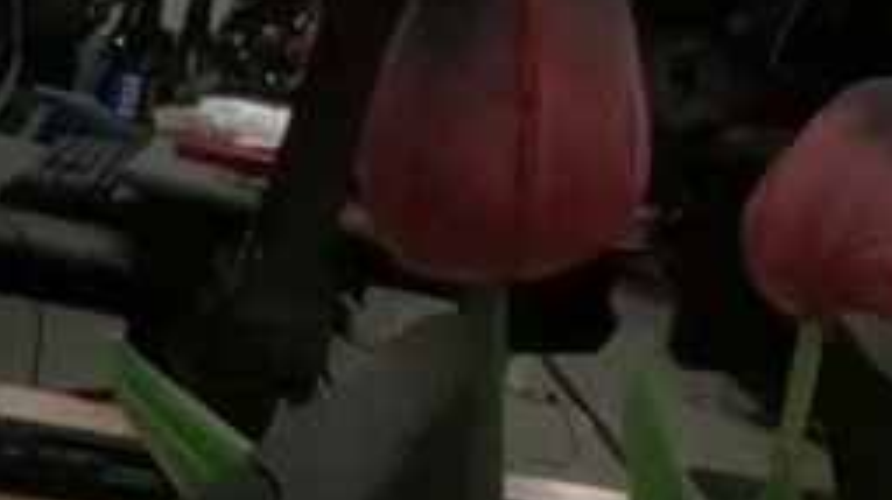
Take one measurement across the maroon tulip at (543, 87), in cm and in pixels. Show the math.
True size ≈ 3.0 cm
Edges: (379, 87), (641, 87)
Size in the image = 641 - 379 = 262 px
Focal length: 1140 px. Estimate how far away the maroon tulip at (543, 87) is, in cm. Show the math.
Distance from the camera = focal length × true size / size in the image = 1140 × 3.0 / 262 = 13.1 cm
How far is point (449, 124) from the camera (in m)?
0.124
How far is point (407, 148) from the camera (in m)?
0.125
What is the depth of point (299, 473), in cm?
7.2
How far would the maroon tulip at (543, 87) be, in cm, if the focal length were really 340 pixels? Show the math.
Distance from the camera = focal length × true size / size in the image = 340 × 3.0 / 262 = 3.9 cm
